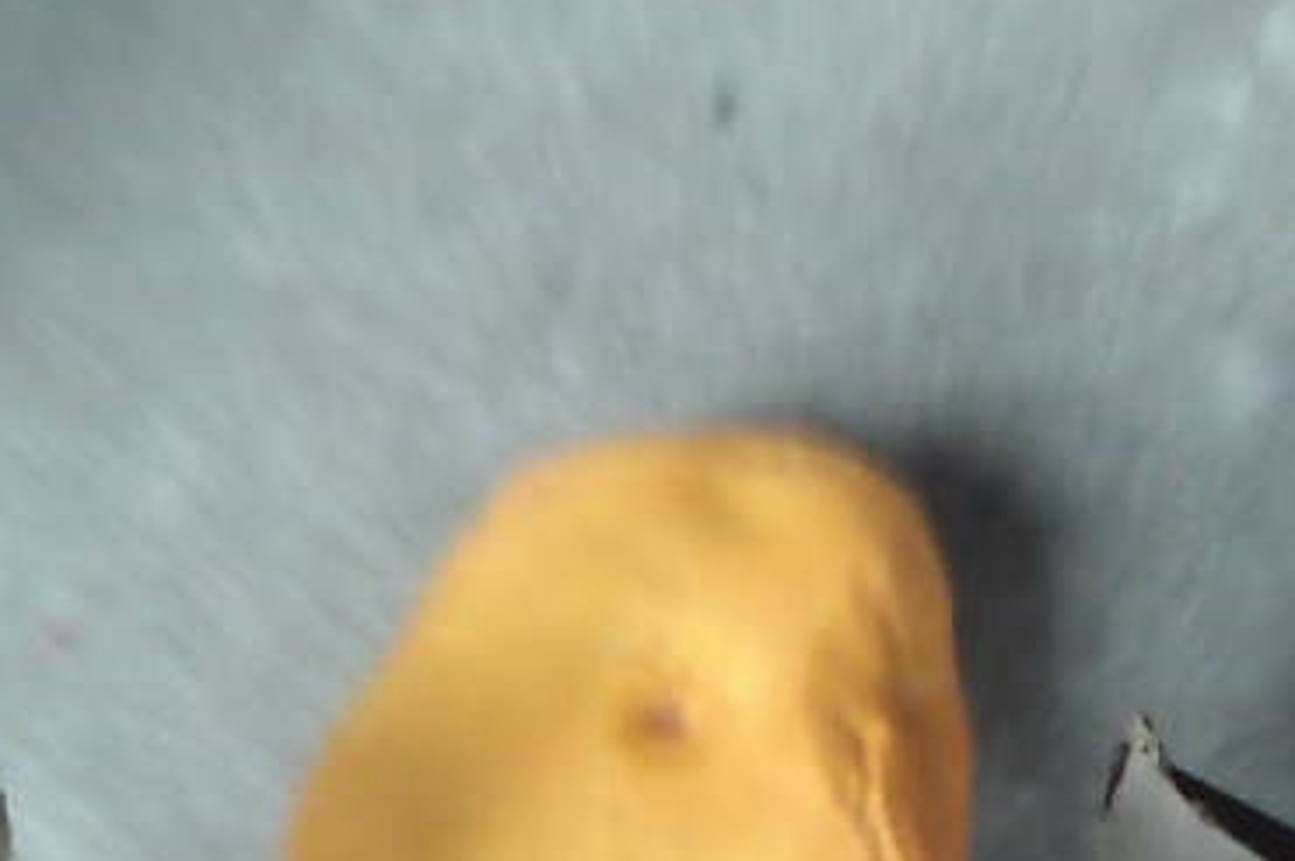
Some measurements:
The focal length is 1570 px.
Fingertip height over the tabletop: 0.054 m
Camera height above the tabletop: 0.188 m
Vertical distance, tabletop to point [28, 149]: 0.000 m
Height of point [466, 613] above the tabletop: 0.046 m
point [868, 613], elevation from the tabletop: 0.047 m
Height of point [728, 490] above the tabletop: 0.047 m
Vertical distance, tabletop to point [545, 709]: 0.053 m
